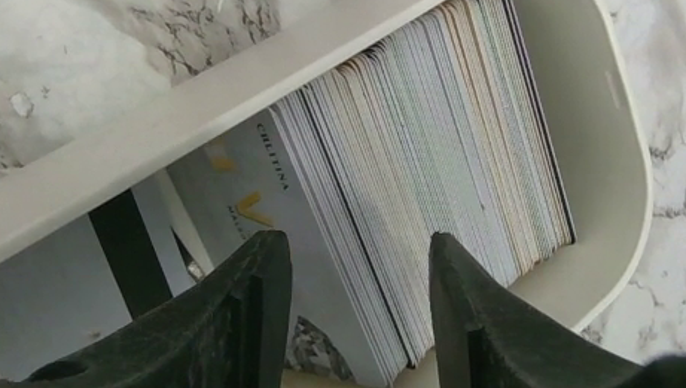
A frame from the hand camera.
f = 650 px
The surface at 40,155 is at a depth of 17.8 cm.
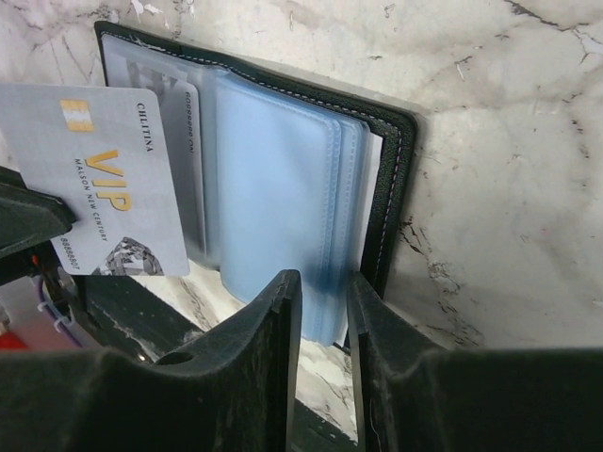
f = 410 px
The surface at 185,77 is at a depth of 15.6 cm.
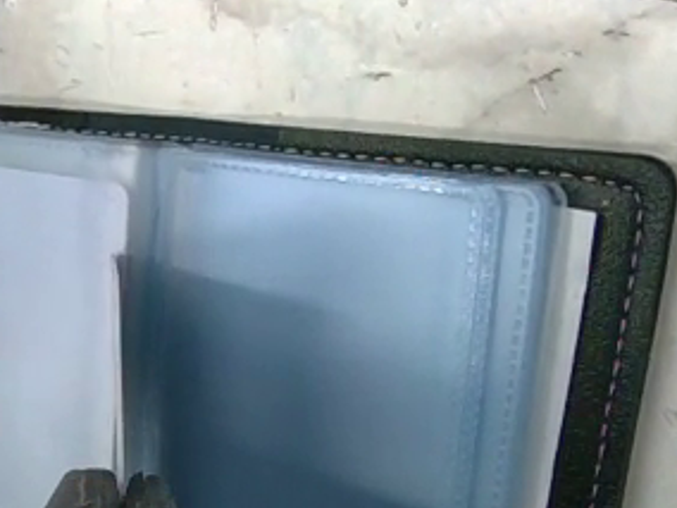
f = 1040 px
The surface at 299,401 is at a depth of 16.7 cm.
